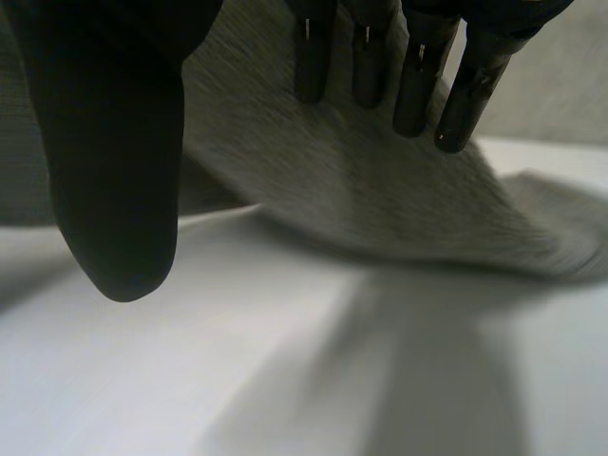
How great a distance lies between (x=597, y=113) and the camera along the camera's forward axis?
1.705ft

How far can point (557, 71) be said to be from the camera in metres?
0.522

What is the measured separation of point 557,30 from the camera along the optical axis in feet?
1.654

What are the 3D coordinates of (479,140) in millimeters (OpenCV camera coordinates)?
(282, -134, 588)

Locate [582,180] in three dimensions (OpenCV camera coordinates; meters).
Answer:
(0.322, -0.051, 0.423)

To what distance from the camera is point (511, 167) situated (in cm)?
46.4

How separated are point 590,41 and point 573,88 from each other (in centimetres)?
5.9

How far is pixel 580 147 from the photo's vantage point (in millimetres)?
535

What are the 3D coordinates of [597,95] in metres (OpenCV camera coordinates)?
(0.409, -0.179, 0.512)

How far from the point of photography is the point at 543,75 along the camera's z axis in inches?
20.89

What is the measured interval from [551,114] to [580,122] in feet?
0.128

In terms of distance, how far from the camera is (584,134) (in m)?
0.535

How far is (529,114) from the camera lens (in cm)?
55.8

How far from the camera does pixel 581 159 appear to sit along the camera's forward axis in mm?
492
